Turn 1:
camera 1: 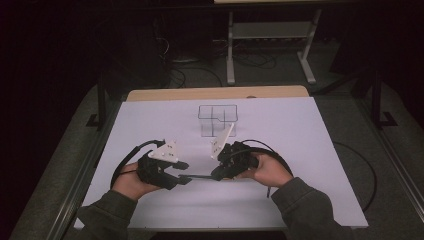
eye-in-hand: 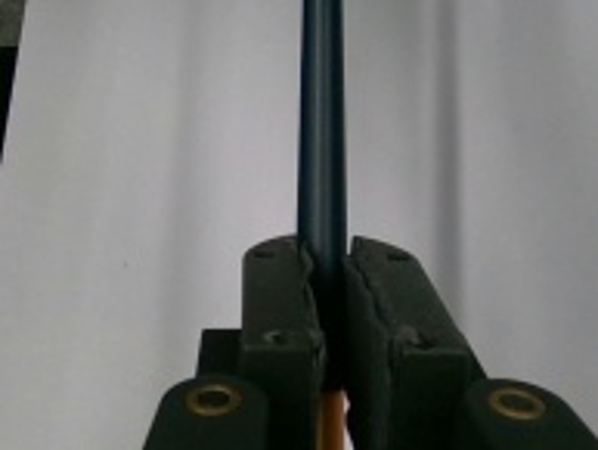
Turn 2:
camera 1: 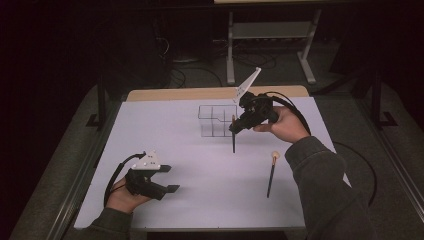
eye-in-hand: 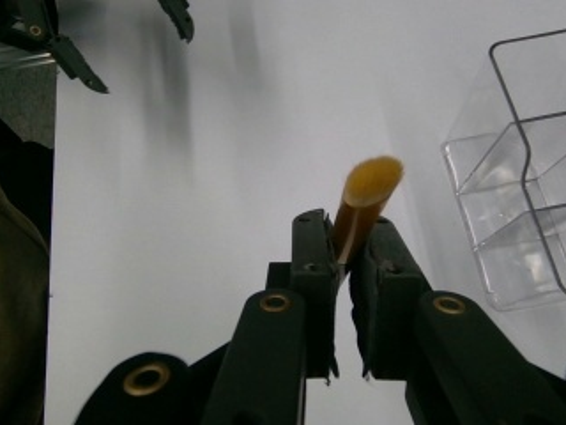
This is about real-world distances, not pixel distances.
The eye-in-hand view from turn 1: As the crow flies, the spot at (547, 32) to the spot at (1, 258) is 19.1 cm.
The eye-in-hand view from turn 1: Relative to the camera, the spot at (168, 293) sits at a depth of 20.3 cm.
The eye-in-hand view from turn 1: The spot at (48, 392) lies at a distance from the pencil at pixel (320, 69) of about 14.3 cm.
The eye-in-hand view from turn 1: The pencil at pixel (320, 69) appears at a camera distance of 9.8 cm.
